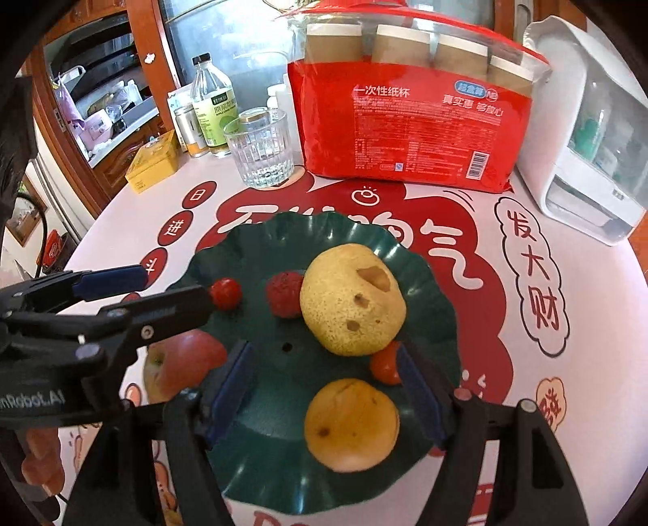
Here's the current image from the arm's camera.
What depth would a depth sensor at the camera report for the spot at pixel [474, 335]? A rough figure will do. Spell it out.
one hundred seventy-five millimetres
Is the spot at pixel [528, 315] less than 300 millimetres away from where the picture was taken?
yes
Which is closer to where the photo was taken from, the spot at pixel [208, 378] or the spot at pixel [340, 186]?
the spot at pixel [208, 378]
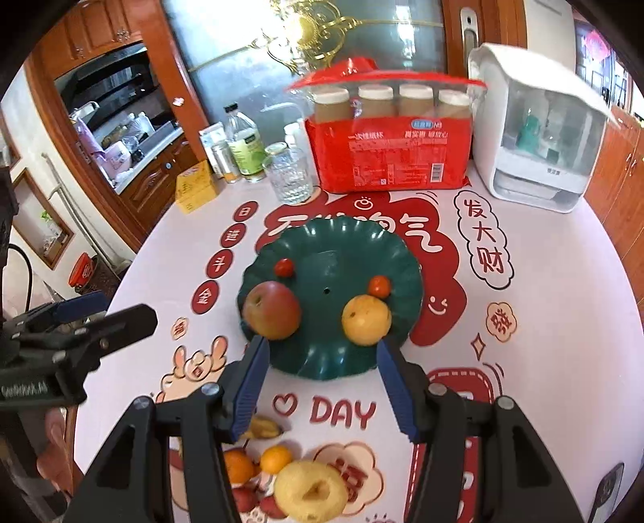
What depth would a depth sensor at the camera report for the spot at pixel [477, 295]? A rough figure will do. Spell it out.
two hundred eighty-three millimetres
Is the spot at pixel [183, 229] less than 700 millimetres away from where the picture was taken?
yes
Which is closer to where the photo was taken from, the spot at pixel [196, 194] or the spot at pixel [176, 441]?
the spot at pixel [176, 441]
